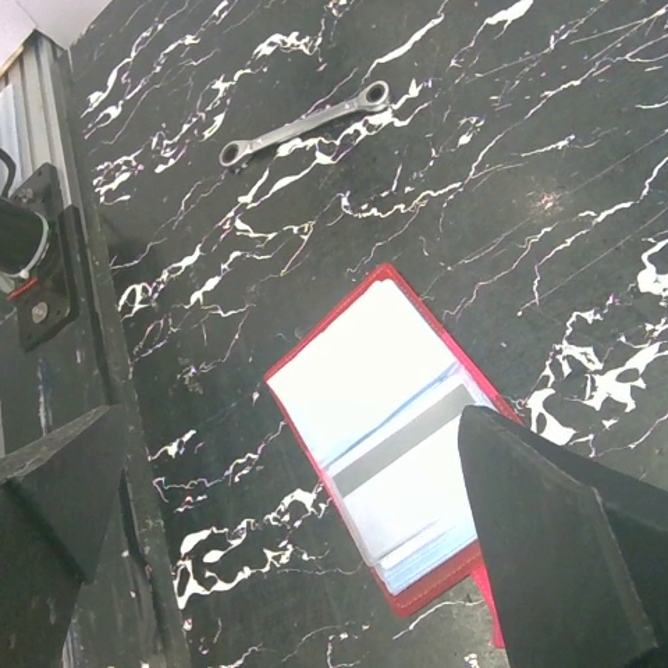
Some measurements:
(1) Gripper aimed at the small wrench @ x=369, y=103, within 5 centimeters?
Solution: nope
